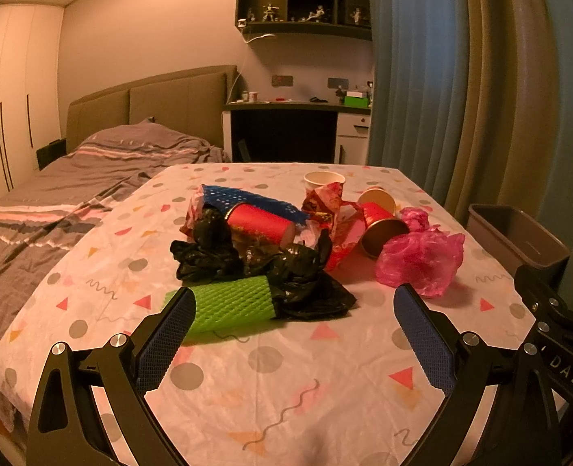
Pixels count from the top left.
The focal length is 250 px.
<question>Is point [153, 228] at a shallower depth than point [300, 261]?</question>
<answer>No</answer>
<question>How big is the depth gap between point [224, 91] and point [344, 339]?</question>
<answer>Approx. 53.8 inches</answer>
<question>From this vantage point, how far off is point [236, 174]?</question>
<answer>Approx. 26.2 inches</answer>
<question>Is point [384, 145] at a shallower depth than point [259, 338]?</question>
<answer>No</answer>
